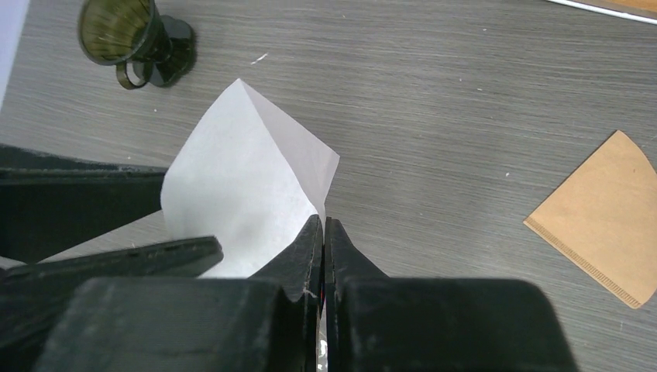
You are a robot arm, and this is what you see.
Could you estimate how far the brown paper filter at pixel 600,218 is from the camera?
11.9 inches.
Which one is more in the foreground, point 395,253 or point 352,270?
Point 352,270.
Seen from the camera, which is farther off, point 607,132 or point 438,28?
Point 438,28.
Estimate the real-world distance between the brown paper filter at pixel 600,218 and point 563,40.
6.9 inches.
depth from camera for point 563,40
12.8 inches.
What depth would a depth sensor at the camera report for point 59,341?
1.2 inches.
